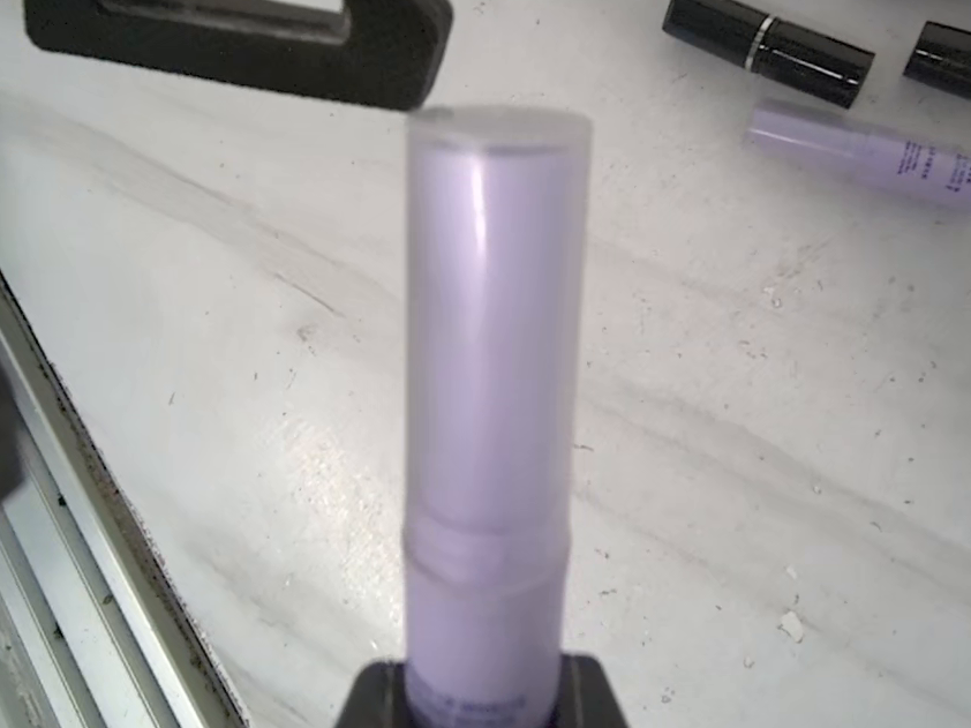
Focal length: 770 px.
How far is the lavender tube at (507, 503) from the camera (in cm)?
8.1
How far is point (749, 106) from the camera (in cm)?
30.0
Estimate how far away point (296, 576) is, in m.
0.317
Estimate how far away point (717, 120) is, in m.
0.302
